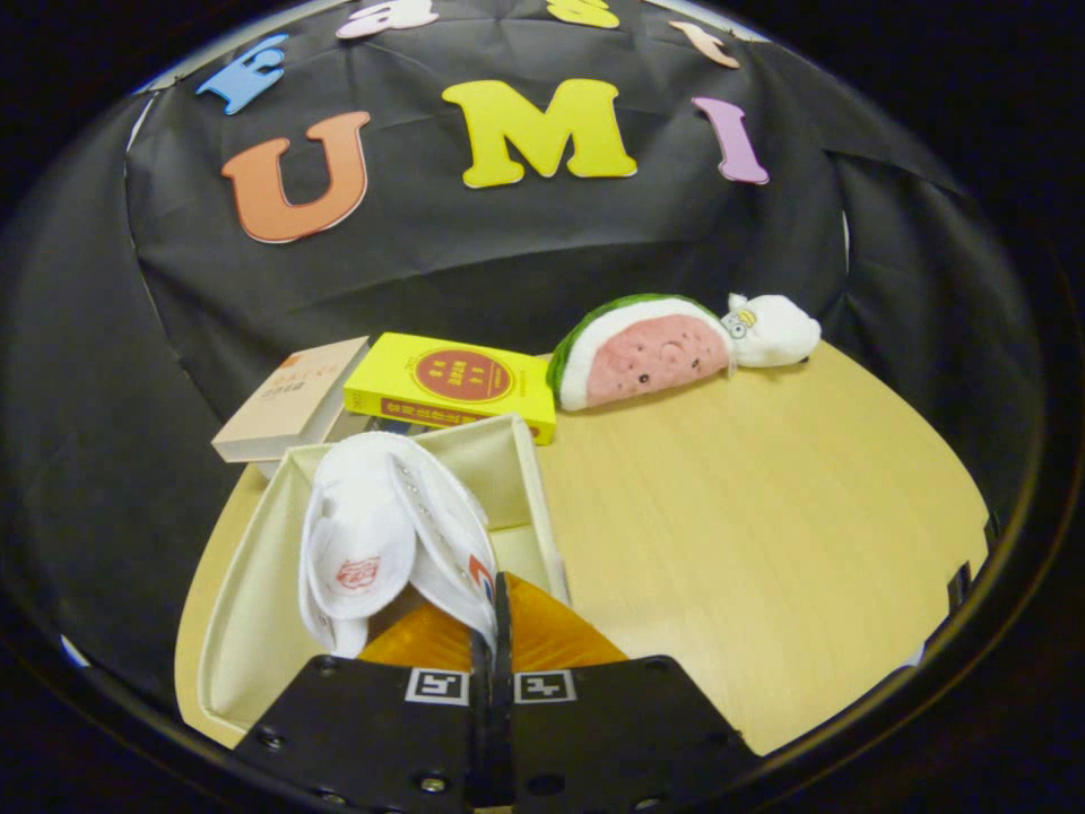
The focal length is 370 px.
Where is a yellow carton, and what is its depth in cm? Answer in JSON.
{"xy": [434, 382], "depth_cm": 46.1}
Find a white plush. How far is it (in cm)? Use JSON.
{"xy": [777, 331], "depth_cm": 46.2}
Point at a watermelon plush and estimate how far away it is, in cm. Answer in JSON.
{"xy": [651, 343], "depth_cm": 45.2}
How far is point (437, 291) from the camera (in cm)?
68.1
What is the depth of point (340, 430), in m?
0.430
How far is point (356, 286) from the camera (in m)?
0.650
